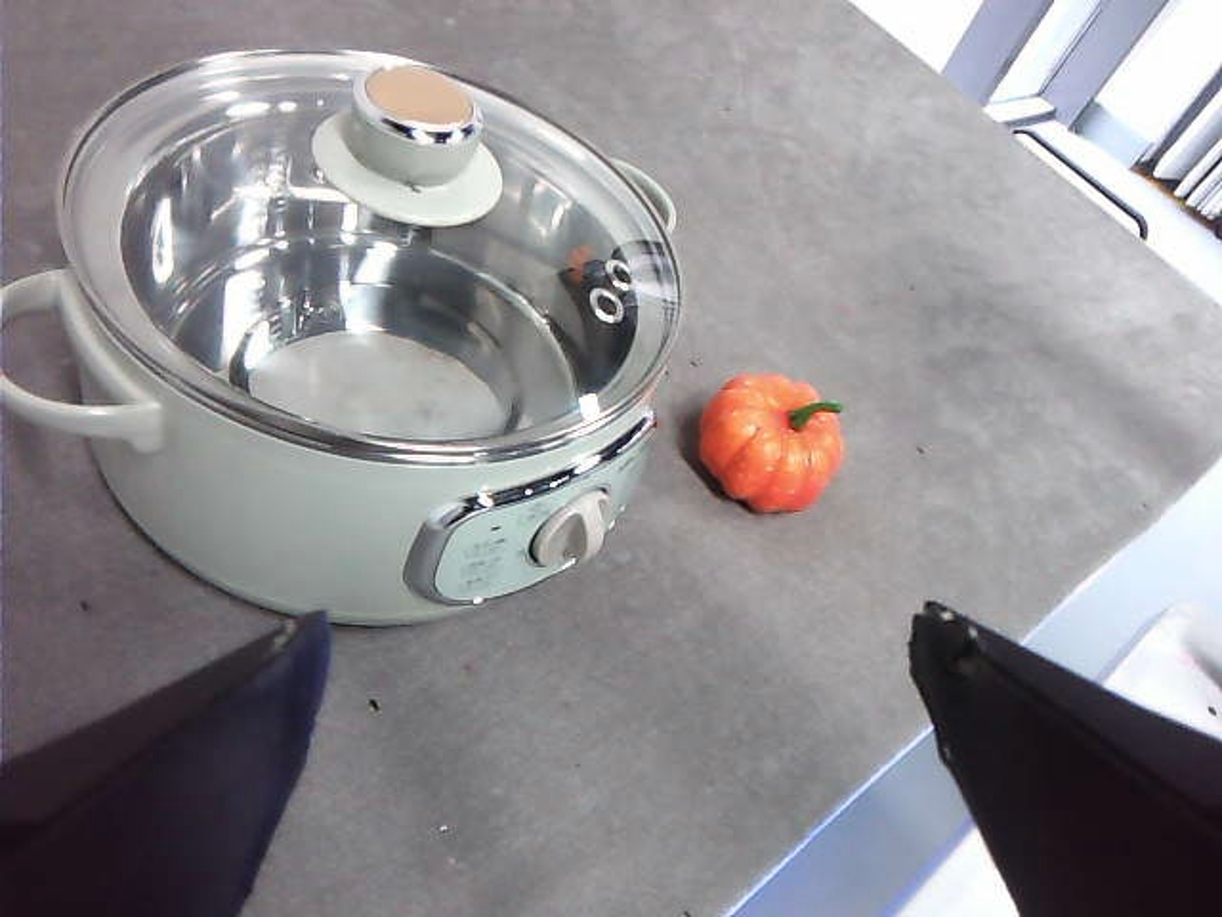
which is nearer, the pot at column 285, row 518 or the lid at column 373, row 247 The pot is nearer the lens.
